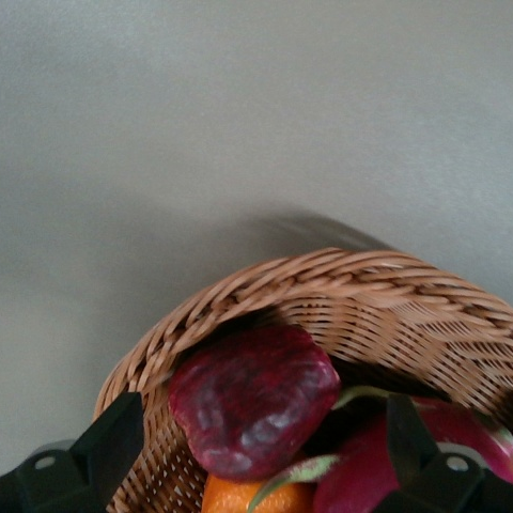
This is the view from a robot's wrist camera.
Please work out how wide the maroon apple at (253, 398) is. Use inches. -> around 3.0 in
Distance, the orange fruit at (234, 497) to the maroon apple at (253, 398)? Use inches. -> around 2.7 in
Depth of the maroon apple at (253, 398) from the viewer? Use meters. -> around 0.183 m
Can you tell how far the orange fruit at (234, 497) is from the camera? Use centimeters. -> around 21.1 cm
